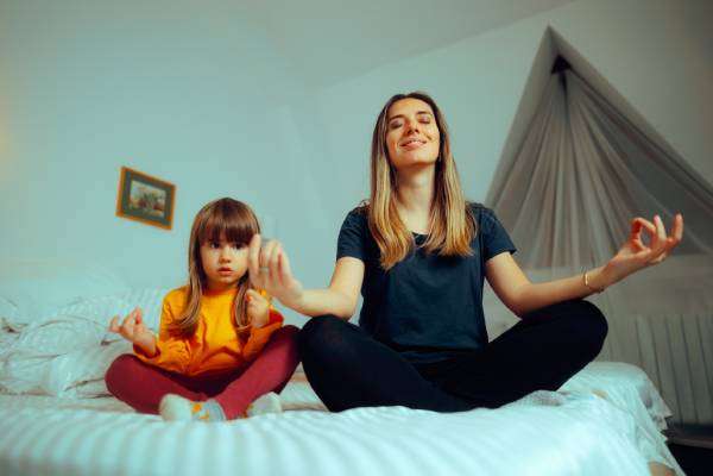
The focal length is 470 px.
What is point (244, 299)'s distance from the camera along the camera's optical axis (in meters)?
1.18

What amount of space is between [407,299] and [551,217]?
175 cm

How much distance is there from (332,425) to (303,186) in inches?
106

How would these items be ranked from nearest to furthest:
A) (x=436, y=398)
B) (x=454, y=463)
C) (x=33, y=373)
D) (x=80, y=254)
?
1. (x=454, y=463)
2. (x=436, y=398)
3. (x=33, y=373)
4. (x=80, y=254)

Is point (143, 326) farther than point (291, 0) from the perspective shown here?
No

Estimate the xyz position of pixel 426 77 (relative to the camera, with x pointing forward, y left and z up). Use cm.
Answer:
(254, -38, 87)

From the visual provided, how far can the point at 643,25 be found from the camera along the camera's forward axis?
2.02 meters

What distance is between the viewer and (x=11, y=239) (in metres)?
1.73

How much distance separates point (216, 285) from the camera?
4.05ft

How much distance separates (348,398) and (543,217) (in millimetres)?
2064

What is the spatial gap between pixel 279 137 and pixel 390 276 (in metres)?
2.12

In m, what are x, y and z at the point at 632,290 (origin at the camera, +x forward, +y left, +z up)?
(2.33, -1.38, -0.26)

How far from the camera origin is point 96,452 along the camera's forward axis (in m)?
0.42

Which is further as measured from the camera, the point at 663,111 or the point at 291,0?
the point at 291,0

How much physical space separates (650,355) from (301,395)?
1.85 metres

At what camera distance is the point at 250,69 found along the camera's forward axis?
2.72 metres

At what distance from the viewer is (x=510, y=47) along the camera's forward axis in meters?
2.29

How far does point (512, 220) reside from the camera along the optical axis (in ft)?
8.76

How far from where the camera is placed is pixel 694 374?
2.13m

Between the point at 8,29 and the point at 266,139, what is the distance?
4.51ft

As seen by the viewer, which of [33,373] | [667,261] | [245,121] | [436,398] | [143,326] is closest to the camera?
[436,398]

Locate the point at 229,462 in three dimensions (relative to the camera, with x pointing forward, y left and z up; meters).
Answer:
(0.38, 0.10, -0.18)

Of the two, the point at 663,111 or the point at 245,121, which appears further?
the point at 245,121
